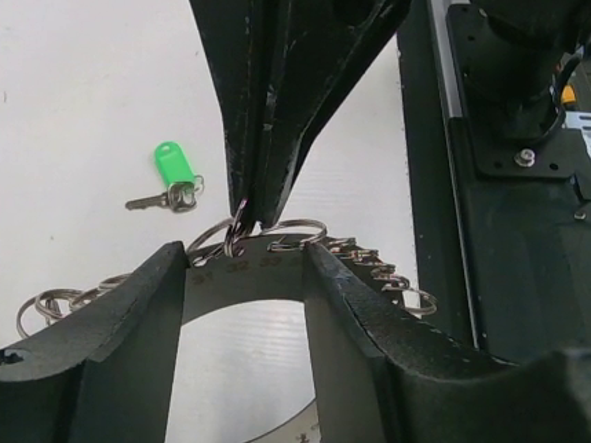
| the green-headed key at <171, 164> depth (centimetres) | 40.7 |
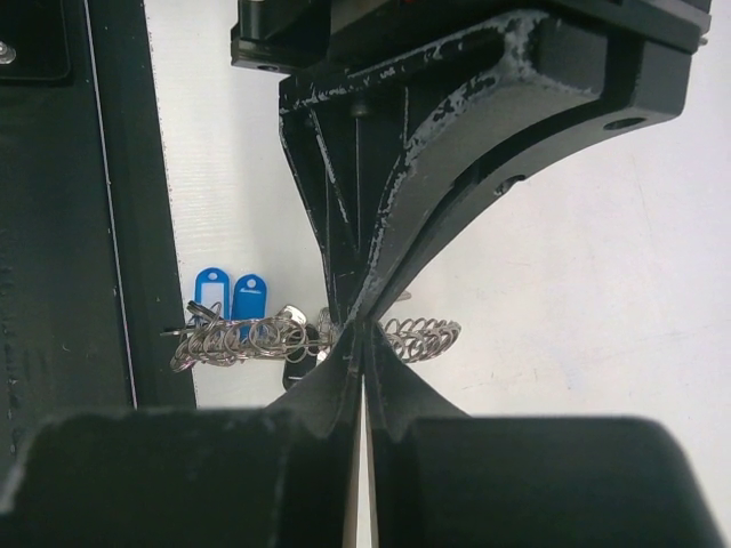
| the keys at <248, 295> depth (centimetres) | 30.3 |
